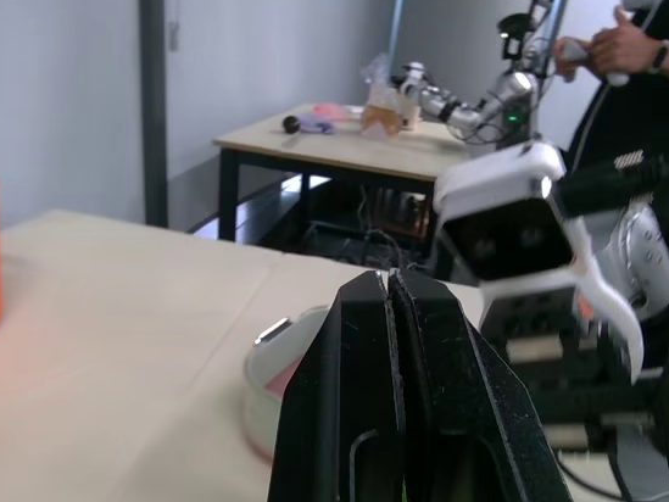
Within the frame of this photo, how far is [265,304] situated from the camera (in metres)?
0.59

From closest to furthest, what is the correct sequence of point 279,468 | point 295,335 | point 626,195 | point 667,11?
1. point 279,468
2. point 626,195
3. point 295,335
4. point 667,11

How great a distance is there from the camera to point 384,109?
5.334ft

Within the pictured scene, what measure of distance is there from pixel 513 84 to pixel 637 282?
4.049 ft

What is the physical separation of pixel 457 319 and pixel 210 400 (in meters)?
0.40

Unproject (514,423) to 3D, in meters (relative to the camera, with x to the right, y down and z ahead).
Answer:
(0.023, 0.022, 0.060)

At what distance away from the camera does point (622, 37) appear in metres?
0.88

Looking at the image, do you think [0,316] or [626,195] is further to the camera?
[0,316]

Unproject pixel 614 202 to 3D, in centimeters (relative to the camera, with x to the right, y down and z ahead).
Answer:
(9.6, -1.6, 16.2)

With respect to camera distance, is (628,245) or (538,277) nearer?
(538,277)

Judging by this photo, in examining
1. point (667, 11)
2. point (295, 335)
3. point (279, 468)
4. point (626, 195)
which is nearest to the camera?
point (279, 468)

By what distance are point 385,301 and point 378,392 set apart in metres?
0.02

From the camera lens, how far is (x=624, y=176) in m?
0.16

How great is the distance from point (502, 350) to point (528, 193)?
0.208 ft

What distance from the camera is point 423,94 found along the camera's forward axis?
4.795ft

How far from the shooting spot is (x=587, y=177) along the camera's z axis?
165 mm

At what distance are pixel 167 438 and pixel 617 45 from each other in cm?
98.9

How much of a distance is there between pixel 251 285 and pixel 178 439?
269 millimetres

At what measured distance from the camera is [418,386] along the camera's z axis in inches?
2.52

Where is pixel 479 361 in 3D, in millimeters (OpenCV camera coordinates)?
(20, 15, 66)

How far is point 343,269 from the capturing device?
71.1 cm

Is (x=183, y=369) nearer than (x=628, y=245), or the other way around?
(x=628, y=245)

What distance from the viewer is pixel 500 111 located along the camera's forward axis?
1394 mm
